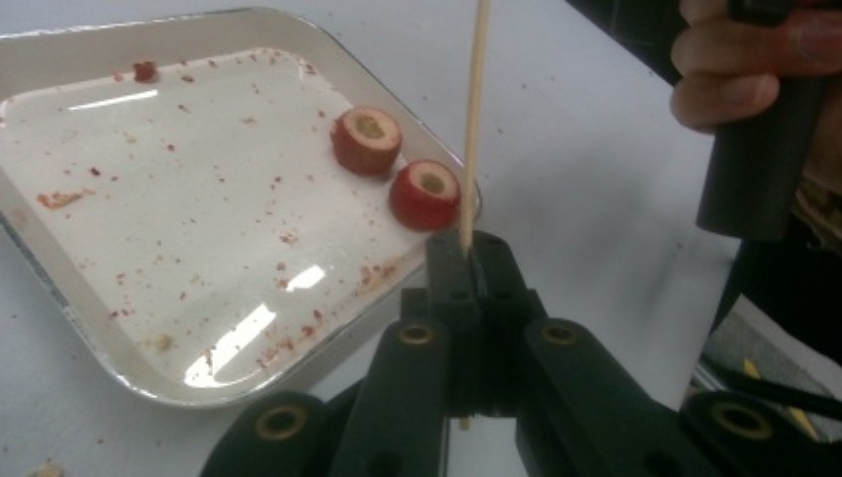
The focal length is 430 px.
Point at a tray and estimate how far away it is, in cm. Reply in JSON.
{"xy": [215, 249], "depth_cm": 14.8}
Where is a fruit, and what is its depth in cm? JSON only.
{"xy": [425, 183], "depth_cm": 18.4}
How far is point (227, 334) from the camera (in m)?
0.134
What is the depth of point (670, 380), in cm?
19.8
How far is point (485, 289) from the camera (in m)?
0.082
